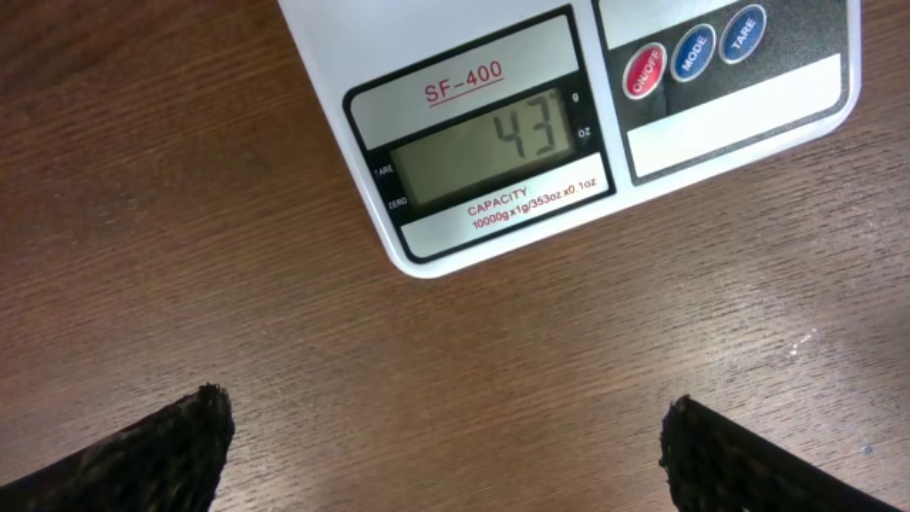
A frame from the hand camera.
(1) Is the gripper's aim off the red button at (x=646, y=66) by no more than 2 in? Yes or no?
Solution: No
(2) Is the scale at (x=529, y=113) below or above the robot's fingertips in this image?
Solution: Above
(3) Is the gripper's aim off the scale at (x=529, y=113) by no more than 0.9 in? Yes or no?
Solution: No
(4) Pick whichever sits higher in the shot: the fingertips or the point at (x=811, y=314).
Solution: The point at (x=811, y=314)
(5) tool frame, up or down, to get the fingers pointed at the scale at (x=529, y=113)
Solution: Up
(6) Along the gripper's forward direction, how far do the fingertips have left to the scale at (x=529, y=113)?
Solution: 7.0 cm
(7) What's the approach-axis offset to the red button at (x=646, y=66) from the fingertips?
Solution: 7.3 cm
